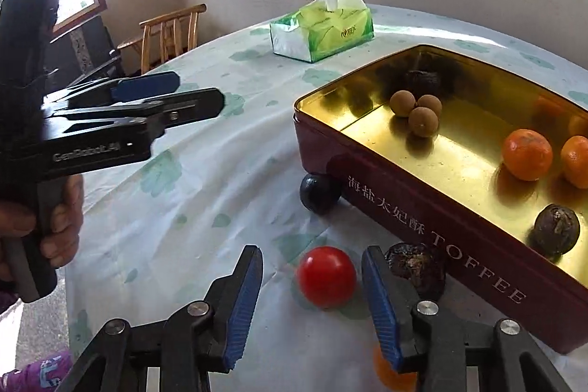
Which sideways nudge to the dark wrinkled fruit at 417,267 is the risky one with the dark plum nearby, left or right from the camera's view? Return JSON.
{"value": "left"}

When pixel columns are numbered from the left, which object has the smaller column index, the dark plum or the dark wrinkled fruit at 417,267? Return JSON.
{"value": "the dark plum"}

